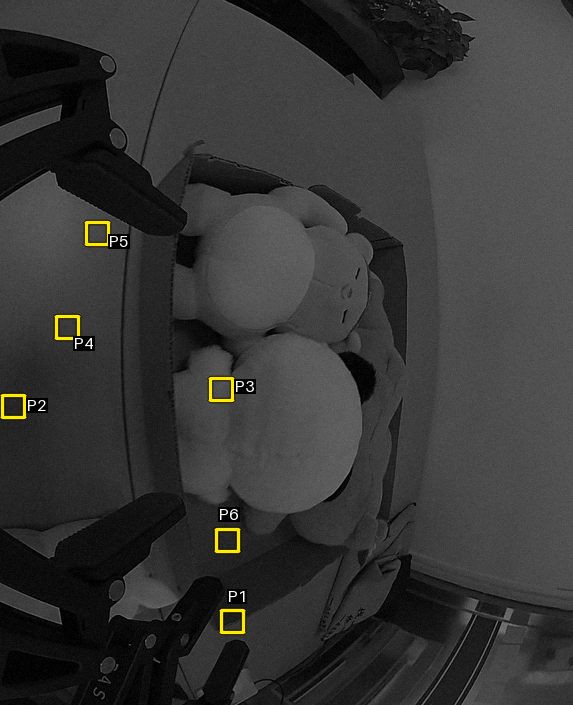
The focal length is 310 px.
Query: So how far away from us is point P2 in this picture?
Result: 6.8in
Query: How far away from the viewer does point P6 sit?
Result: 12.5in
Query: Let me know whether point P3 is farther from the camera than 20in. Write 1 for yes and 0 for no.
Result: 0
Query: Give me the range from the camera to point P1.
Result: 9.2in
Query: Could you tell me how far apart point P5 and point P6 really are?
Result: 13.9in
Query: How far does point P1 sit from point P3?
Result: 10.0in
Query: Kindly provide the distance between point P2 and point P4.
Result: 3.2in
